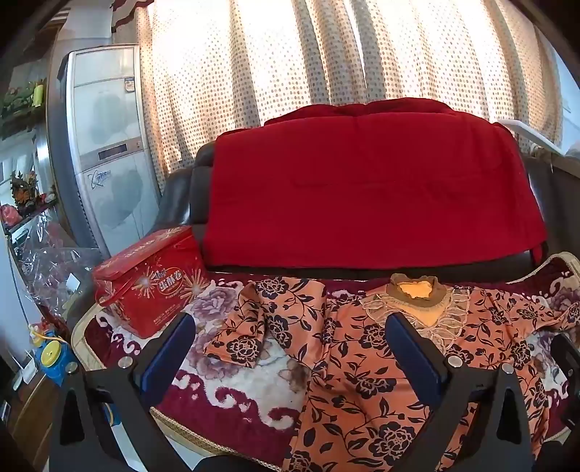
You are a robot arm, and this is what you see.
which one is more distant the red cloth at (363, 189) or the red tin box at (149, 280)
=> red cloth
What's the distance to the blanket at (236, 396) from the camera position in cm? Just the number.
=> 32.1
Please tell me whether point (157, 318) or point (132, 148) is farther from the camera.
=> point (132, 148)
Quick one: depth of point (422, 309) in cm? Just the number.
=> 40.3
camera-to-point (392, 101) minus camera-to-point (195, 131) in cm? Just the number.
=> -35.7
